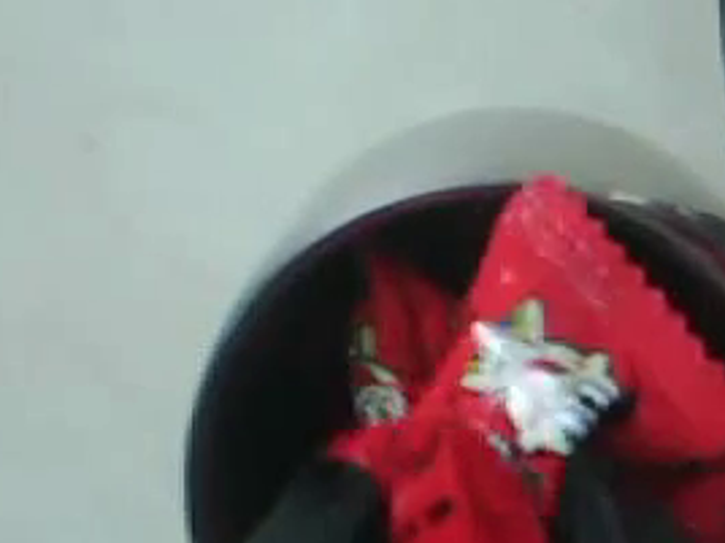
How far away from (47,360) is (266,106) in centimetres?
5.8

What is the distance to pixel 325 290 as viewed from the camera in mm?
149

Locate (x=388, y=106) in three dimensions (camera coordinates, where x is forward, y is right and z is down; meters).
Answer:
(0.217, 0.004, -0.027)

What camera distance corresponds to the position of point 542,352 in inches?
4.78

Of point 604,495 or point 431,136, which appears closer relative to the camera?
point 604,495

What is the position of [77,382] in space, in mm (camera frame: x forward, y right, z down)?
(234, -48, 19)

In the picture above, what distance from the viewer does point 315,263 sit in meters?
0.145

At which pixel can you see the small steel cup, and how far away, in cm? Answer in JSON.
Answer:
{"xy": [228, 417], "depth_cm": 15.1}

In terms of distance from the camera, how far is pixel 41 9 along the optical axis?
22.4 centimetres

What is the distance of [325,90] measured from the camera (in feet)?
0.717

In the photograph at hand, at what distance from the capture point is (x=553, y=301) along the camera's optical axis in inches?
4.80

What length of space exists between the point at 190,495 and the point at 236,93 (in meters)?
0.089

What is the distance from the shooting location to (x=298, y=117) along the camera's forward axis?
220 mm

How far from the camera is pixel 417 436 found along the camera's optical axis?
118mm

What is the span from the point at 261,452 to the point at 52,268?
0.090 metres

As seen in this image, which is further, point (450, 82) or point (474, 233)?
point (450, 82)

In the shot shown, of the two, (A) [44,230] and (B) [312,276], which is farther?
(A) [44,230]

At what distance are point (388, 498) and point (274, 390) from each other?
4.1 centimetres
